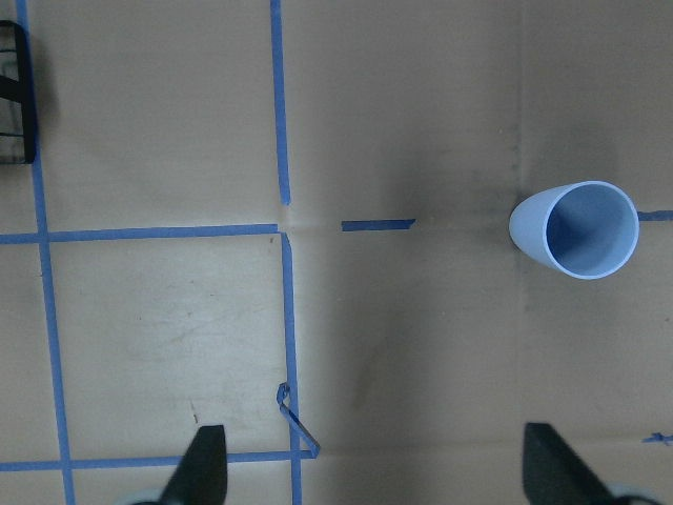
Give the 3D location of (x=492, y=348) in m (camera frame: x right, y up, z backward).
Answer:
(0.157, -0.100, -0.504)

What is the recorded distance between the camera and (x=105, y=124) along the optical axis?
0.468m

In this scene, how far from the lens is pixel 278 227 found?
484 mm

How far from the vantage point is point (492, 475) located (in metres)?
0.520

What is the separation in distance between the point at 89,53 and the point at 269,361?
346 millimetres

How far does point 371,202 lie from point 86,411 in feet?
1.191

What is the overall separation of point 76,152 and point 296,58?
0.231 meters

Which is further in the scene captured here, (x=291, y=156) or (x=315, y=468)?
(x=315, y=468)

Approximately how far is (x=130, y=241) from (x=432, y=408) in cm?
35.2

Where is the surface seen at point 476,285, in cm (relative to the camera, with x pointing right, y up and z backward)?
(13.8, -3.4, -49.6)

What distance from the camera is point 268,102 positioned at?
470 millimetres

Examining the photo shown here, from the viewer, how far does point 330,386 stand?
504mm

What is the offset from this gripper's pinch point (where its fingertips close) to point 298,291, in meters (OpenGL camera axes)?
(-0.055, 0.018, -0.331)

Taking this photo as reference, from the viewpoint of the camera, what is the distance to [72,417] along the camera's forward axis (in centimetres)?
50.0

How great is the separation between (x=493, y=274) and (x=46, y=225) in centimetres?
44.8

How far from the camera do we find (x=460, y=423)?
51.3 cm

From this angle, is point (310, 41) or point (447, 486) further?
point (447, 486)

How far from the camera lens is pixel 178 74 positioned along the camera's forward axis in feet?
1.524

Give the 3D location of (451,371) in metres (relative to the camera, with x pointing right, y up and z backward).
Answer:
(0.115, -0.125, -0.506)

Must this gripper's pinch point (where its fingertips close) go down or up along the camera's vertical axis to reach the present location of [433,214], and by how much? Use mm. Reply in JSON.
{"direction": "up", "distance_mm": 96}

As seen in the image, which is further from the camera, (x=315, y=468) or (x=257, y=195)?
(x=315, y=468)

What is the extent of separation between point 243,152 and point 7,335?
30.2 cm

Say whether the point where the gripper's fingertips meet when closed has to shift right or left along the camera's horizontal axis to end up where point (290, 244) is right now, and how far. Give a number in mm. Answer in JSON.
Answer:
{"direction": "left", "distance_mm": 62}

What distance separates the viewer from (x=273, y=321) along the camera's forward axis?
1.623 feet

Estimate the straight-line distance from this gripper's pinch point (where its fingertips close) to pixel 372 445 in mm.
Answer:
382
